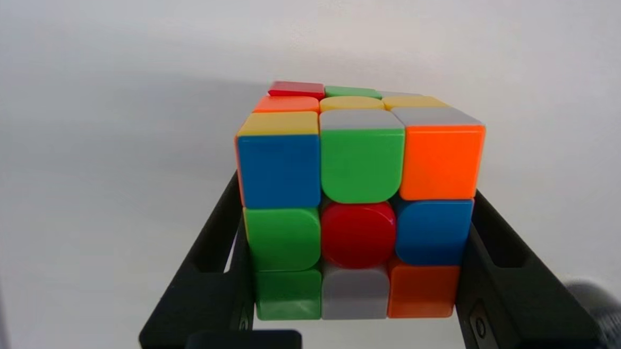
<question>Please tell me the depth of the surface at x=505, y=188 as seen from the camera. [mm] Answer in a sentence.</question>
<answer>The depth of the surface at x=505, y=188 is 204 mm.</answer>
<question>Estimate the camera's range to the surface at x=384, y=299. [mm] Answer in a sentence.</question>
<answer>From where the picture was taken, the surface at x=384, y=299 is about 100 mm away.</answer>
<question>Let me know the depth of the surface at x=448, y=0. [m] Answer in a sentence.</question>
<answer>The z-distance from the camera to the surface at x=448, y=0 is 0.179 m.</answer>
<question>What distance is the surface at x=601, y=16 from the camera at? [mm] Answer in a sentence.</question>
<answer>The distance from the camera to the surface at x=601, y=16 is 175 mm.</answer>
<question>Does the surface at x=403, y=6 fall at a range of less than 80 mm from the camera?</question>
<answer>No</answer>
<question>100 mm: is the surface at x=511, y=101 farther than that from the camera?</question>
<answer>Yes</answer>
